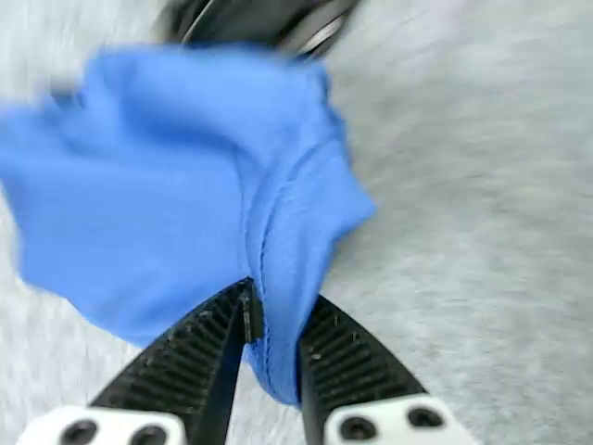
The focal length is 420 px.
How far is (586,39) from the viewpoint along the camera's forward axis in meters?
0.246

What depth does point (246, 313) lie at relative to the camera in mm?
120

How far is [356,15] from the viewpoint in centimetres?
25.9

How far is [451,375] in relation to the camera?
0.273m

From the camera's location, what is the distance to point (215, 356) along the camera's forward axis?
0.096 metres

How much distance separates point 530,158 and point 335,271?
0.449ft

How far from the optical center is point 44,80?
0.286 metres

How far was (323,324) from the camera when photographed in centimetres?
10.9

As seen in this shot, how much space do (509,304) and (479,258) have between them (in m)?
0.035

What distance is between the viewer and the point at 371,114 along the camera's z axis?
26.3 cm

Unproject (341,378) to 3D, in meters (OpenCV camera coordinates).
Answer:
(0.012, 0.034, 0.089)

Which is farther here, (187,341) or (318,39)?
(318,39)

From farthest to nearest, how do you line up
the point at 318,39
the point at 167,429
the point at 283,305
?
the point at 318,39, the point at 283,305, the point at 167,429

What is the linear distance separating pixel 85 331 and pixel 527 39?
1.142 ft

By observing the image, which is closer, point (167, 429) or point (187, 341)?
point (167, 429)

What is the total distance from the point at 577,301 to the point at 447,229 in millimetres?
90

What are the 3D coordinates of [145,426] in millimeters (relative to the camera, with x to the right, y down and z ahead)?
(-24, 35, 72)

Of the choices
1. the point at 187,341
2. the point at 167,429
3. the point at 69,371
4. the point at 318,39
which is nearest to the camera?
the point at 167,429

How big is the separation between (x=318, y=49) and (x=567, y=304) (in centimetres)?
22.0

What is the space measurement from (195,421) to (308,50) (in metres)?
0.226

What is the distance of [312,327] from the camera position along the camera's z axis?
0.108m

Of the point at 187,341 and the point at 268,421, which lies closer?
the point at 187,341

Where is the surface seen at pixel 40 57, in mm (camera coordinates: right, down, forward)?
(-166, -109, 286)
